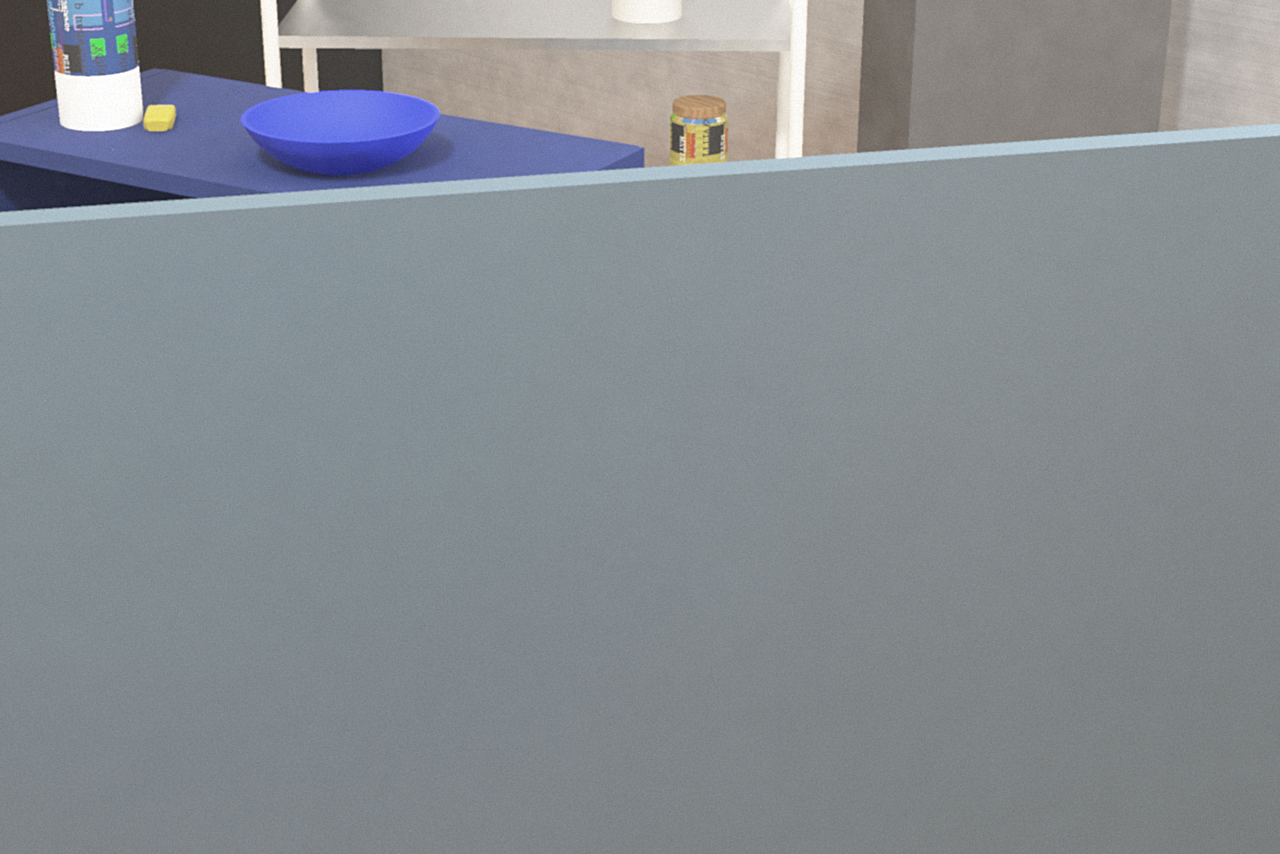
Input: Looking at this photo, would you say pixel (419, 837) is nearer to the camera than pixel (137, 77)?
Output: yes
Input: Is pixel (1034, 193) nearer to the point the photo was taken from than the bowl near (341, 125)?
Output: yes
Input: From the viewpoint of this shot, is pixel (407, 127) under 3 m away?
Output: yes
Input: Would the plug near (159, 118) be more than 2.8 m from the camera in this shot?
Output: no
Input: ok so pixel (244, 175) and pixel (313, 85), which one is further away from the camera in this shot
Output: pixel (313, 85)
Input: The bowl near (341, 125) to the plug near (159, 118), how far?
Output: 0.14 m
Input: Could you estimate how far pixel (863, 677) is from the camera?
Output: 1.13 m
